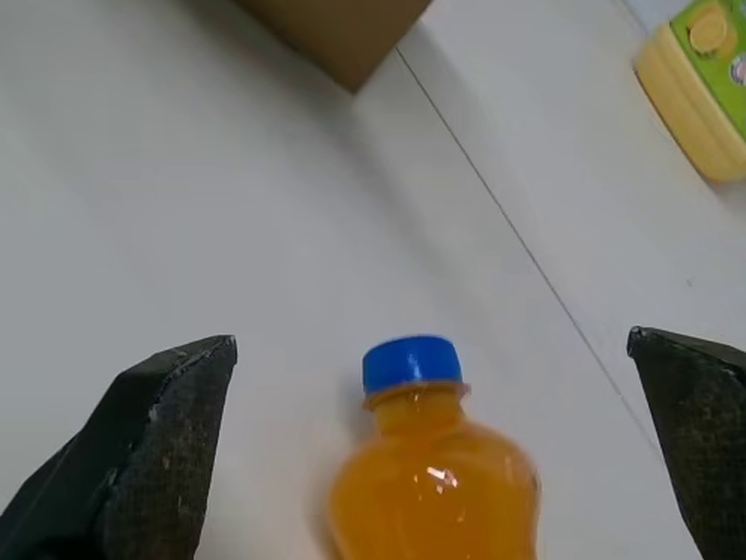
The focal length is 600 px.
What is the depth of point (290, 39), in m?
0.254
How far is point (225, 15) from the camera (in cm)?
23.8
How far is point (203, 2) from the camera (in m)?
0.235
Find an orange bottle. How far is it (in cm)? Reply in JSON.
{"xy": [440, 517], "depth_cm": 13.7}
